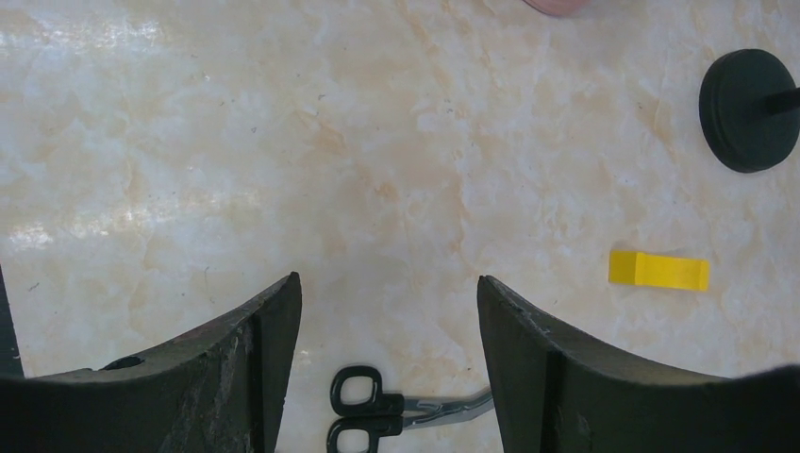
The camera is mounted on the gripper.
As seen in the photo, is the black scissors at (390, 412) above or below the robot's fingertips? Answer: below
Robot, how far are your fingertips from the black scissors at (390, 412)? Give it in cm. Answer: roughly 14.7 centimetres
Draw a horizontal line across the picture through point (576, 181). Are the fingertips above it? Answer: no
